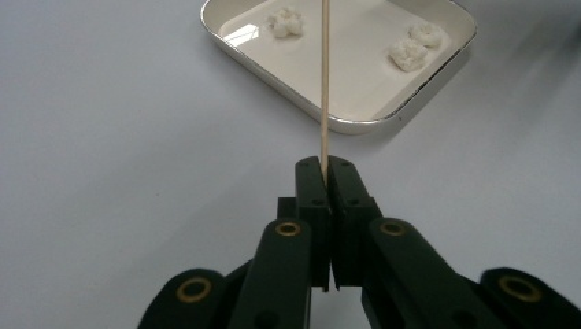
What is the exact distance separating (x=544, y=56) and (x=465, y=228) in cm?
16.6

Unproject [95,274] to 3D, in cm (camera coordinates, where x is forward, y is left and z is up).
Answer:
(12.7, 8.4, -4.8)

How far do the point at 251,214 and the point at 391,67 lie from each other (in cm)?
13.7

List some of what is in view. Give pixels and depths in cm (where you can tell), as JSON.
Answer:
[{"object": "tray", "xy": [355, 124], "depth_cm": 15.3}, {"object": "thin wooden skewer", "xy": [324, 82]}]

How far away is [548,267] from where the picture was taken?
137 mm

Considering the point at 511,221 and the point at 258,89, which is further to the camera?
the point at 258,89

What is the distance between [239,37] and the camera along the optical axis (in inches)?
8.27

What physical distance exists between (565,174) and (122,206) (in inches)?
9.27

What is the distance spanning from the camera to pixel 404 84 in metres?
0.193

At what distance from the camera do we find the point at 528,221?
5.85 inches

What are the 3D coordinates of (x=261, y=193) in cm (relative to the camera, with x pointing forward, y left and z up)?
(15.0, 1.5, -1.5)

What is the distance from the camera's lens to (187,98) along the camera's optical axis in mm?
182

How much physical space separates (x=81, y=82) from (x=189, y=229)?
126 mm

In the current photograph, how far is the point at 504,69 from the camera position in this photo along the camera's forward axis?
20.8 centimetres

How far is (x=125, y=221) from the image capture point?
0.140m

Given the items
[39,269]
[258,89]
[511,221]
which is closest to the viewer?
[39,269]

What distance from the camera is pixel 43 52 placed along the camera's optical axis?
198mm

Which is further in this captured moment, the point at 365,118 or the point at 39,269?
the point at 365,118
